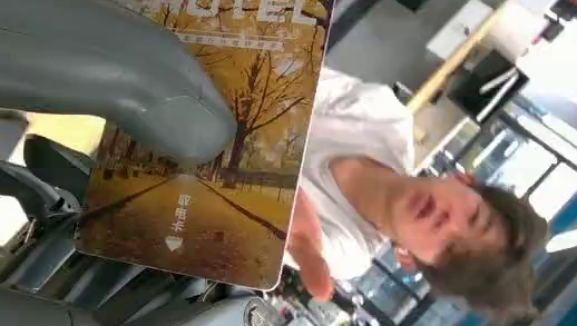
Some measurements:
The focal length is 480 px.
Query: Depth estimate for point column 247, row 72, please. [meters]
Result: About 0.13 metres from the camera.
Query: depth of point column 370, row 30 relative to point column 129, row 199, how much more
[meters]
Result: Roughly 2.80 metres farther from the camera.
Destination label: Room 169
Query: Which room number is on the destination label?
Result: Room 169
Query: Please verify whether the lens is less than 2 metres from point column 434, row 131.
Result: no
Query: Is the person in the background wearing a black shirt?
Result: No, the shirt is white.
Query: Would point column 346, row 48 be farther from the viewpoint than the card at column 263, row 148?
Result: yes
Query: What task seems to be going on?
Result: Handing over a hotel card
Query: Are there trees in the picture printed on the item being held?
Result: Yes, there are trees
